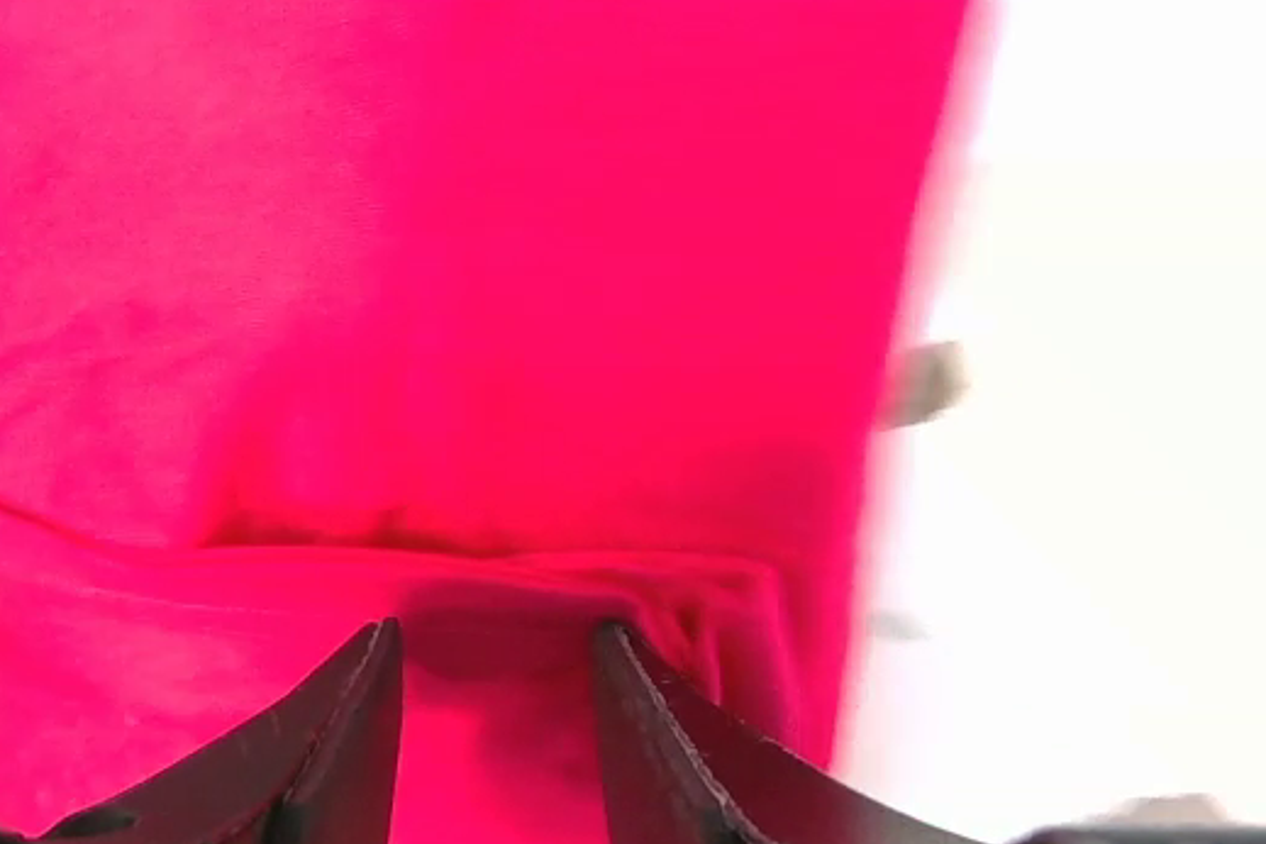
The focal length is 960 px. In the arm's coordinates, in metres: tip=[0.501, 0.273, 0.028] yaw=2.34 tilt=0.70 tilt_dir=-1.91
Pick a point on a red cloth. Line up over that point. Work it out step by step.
Red cloth: at (254, 289)
Where the gripper would land: (501, 634)
Offset right in the image: about -0.041 m
Offset up in the image: about 0.054 m
Image right, in the arm's axes = (cos(yaw), sin(yaw)) = (cos(2.34), sin(2.34)) = (-0.696, 0.718)
Image up, in the arm's axes = (-sin(yaw), cos(yaw)) = (-0.718, -0.696)
Move = offset right * image right + offset up * image up = -0.041 * (-0.696, 0.718) + 0.054 * (-0.718, -0.696) = (-0.010, -0.067) m
Target = tip + move = (0.501, 0.273) + (-0.010, -0.067) = (0.491, 0.206) m
Length of the move = sqrt((-0.010)^2 + (-0.067)^2) = 0.068 m
Lined up before moving (within 0.02 m)? 0.068 >= 0.02, so no
